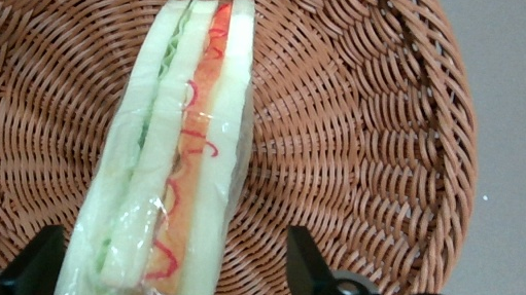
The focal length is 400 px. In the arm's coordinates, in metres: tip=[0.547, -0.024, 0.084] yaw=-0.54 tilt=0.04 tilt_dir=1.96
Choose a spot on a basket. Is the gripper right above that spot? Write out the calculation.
Basket: pixel (19, 26)
Going straight down, the gripper lands at: (179, 233)
Error right in the picture ≈ -0.095 m
Error up in the picture ≈ 0.090 m
Picture right, in the arm's axes = (cos(yaw), sin(yaw)) = (cos(-0.54), sin(-0.54)) = (0.858, -0.514)
Picture up, in the arm's axes = (-sin(yaw), cos(yaw)) = (0.514, 0.858)
Move = error right · picture right + error up · picture up = -0.095 · (0.858, -0.514) + 0.090 · (0.514, 0.858) = (-0.035, 0.126) m
Target = tip + move = (0.547, -0.024) + (-0.035, 0.126) = (0.512, 0.102) m
Distance to move = √((-0.035)² + 0.126²) = 0.131 m
Lined up (within 0.02 m)? 0.131 ≥ 0.02, so no
